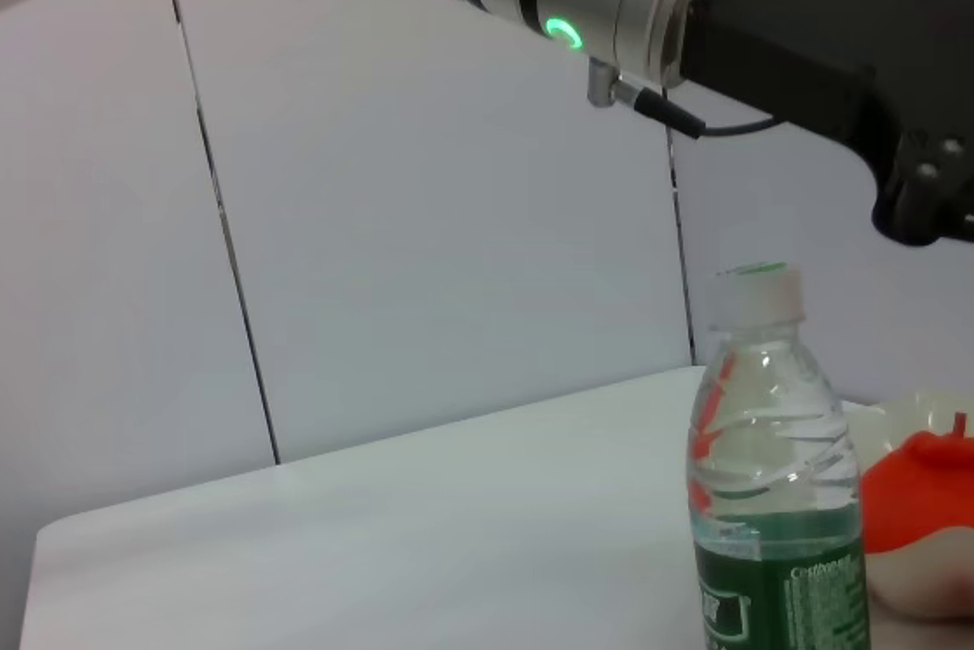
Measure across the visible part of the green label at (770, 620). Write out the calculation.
Real size: about 5.8 cm
Edges: (705, 624), (868, 615)
Apparent size = sqrt((868 - 705)^2 + (624 - 615)^2) = 163 px
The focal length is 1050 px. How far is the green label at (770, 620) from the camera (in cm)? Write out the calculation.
Depth = focal length * real size / apparent size = 1050 * 5.8 / 163 = 37.4 cm
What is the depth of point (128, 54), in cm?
80.5
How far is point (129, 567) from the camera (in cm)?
70.2
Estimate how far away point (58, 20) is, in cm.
78.5
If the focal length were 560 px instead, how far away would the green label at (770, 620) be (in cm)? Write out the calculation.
Depth = focal length * real size / apparent size = 560 * 5.8 / 163 = 19.9 cm
